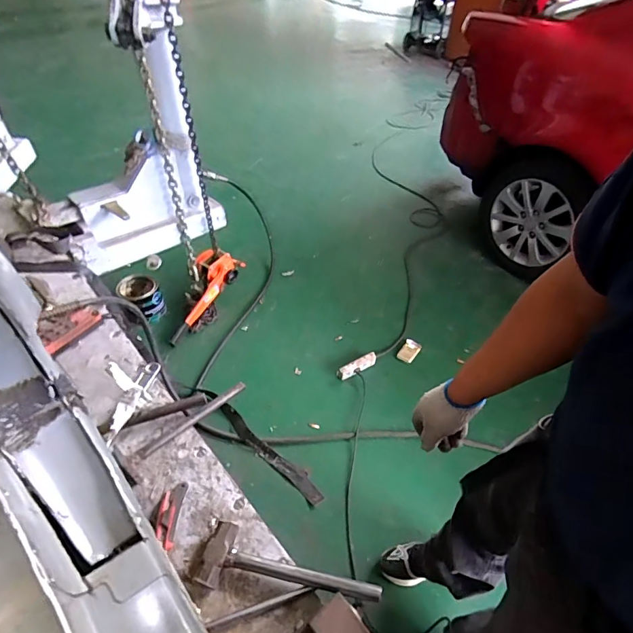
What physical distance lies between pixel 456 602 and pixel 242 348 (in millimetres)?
1150

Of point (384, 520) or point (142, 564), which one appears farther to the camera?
point (384, 520)

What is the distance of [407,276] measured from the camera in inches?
82.79

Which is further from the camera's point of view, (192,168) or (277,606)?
(192,168)

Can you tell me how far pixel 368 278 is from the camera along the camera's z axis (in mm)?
2029

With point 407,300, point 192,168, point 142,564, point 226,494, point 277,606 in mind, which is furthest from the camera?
point 407,300

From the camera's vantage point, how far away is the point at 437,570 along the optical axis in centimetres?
108.3

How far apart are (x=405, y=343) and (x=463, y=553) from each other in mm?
943

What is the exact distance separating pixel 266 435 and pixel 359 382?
1.364ft

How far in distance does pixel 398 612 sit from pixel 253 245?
1.625m

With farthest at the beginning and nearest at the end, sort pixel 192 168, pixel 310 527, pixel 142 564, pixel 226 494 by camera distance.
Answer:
pixel 192 168
pixel 310 527
pixel 226 494
pixel 142 564

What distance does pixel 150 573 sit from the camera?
1.201 ft

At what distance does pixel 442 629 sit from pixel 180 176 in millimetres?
1707

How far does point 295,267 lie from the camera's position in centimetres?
220.8

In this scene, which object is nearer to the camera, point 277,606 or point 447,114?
point 277,606

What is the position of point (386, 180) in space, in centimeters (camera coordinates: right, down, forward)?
(47.1, -89.1, 277.0)

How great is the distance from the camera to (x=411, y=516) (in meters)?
1.288

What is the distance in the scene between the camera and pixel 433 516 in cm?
128.1

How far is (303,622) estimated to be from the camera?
68.9 centimetres

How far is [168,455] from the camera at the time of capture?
0.914m

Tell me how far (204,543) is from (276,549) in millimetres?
134

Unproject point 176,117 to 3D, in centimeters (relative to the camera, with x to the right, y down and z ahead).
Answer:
(-46.6, -67.2, 152.0)

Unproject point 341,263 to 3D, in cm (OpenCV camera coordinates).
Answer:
(14.3, -28.2, 226.0)
